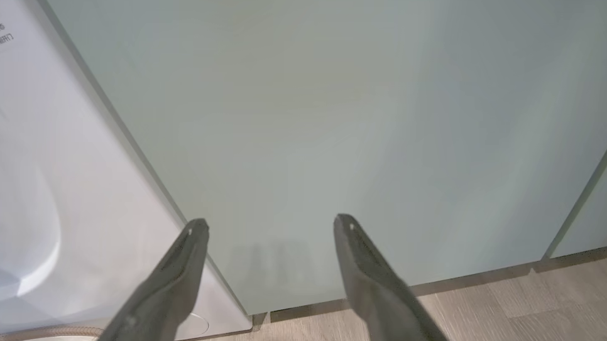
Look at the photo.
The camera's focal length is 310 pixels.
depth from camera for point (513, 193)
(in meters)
0.335 m.

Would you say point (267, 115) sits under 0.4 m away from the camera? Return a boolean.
true

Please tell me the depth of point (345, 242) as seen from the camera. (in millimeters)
I'd estimate 93 mm.

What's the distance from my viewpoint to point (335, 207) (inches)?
Roughly 12.0 in from the viewpoint.

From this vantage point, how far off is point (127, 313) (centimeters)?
Estimated at 6.3 cm.

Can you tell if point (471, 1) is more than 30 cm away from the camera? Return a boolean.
false

